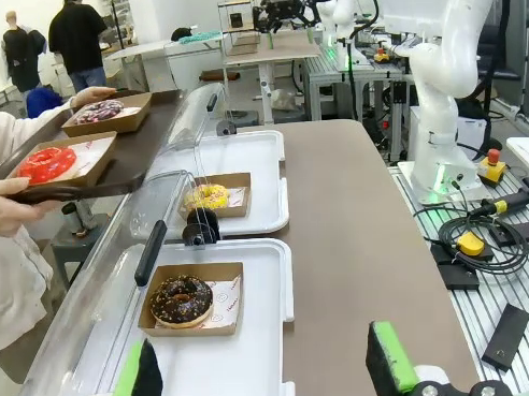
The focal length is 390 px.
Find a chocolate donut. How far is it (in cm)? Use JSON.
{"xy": [182, 301], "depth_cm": 55.7}
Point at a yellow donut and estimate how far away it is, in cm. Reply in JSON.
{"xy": [206, 196], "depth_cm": 78.2}
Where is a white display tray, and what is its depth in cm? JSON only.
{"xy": [256, 154], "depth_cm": 94.9}
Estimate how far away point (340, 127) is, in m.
1.04
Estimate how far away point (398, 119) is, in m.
2.51
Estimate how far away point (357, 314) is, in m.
0.52
